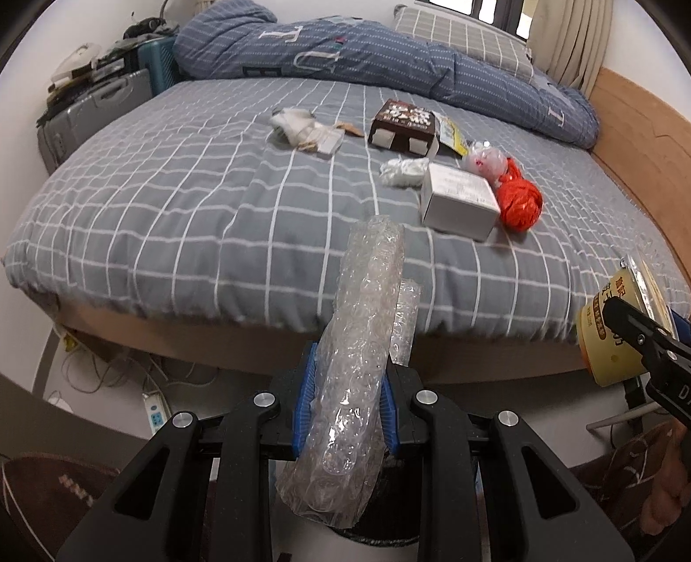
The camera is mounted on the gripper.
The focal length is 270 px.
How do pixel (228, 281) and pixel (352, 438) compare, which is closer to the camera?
Pixel (352, 438)
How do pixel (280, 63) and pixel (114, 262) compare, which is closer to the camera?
Pixel (114, 262)
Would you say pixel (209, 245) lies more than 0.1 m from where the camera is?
Yes
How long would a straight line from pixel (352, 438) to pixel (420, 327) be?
0.173 m
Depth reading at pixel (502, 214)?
0.247 m
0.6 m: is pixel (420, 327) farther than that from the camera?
No
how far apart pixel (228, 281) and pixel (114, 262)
0.142 m
